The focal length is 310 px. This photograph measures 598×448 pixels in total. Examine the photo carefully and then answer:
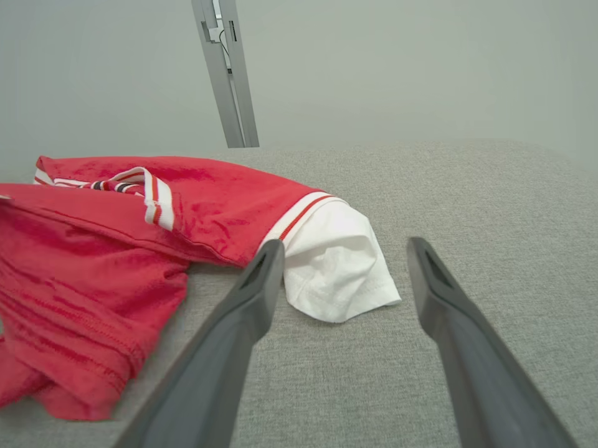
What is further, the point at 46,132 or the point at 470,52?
the point at 46,132

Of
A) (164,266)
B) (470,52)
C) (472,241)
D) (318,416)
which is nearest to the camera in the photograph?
(318,416)

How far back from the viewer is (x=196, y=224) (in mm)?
212

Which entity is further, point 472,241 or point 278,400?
point 472,241

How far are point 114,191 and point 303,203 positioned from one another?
5.59 inches

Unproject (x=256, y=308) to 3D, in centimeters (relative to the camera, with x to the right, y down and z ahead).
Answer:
(-1.1, 2.3, 8.4)

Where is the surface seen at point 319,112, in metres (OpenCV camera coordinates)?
(0.046, -0.250, 0.692)

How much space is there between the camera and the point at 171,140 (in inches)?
29.67

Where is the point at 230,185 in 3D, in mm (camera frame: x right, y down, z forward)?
(-55, -31, 257)

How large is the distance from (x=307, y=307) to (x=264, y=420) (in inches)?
2.38

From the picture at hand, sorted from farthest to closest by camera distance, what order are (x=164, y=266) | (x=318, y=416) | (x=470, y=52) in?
(x=470, y=52) > (x=164, y=266) > (x=318, y=416)

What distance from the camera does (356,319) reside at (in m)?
0.192

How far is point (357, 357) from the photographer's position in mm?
175

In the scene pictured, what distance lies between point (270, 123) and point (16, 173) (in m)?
0.450

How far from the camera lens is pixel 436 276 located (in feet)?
0.283

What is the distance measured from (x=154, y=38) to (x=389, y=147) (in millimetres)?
533

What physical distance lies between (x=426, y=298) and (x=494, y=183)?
11.65 inches

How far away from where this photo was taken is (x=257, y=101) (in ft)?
2.263

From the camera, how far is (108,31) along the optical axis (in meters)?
0.625

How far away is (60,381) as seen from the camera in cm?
16.1

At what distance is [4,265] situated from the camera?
0.645 feet

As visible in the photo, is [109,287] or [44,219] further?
[44,219]

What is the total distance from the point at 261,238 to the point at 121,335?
0.304 ft
